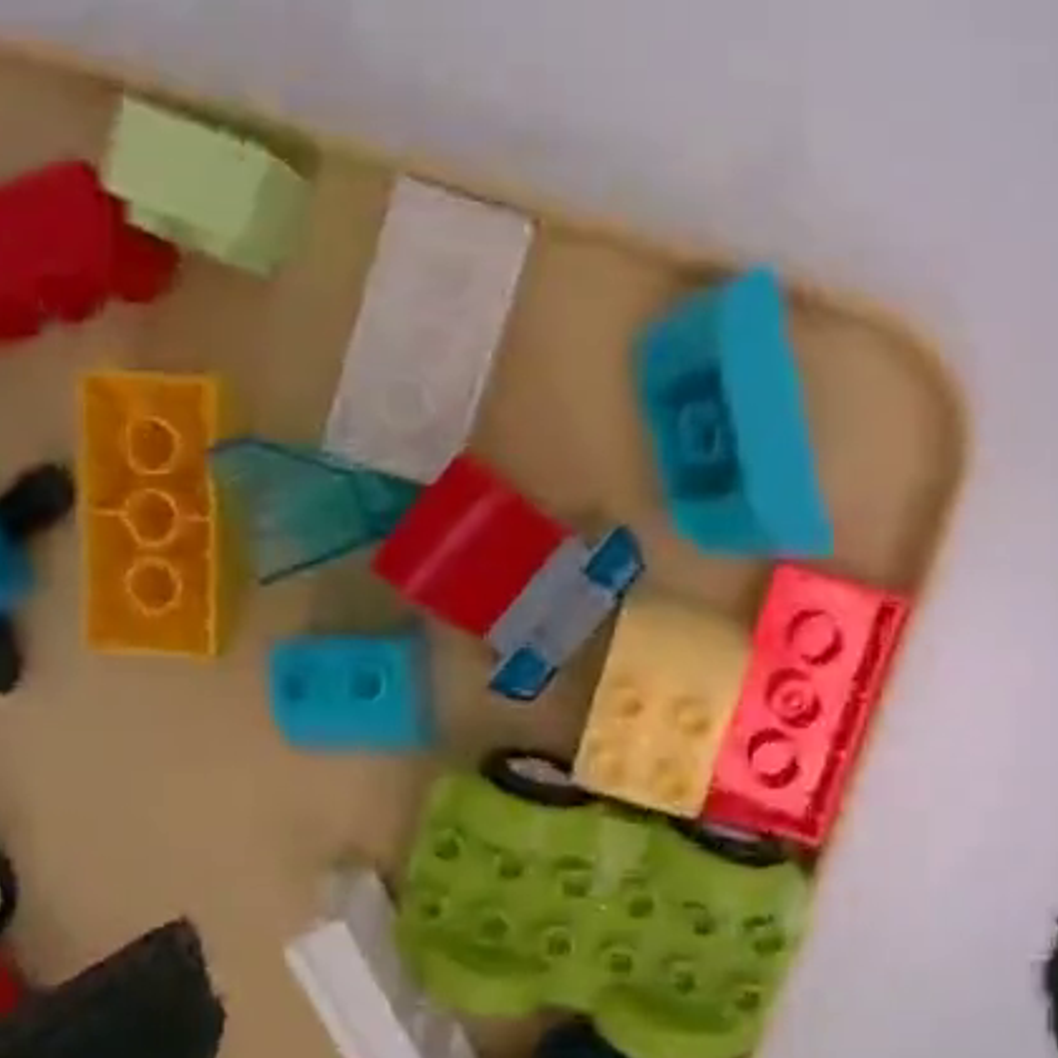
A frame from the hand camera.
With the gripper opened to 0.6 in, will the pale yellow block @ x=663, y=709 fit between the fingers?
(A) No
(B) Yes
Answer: (A) No
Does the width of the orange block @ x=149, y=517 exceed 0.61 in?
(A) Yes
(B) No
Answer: (A) Yes
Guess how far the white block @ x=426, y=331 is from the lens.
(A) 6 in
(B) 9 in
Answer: (B) 9 in
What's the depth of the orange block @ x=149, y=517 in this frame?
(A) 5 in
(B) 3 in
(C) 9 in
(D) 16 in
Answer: (C) 9 in
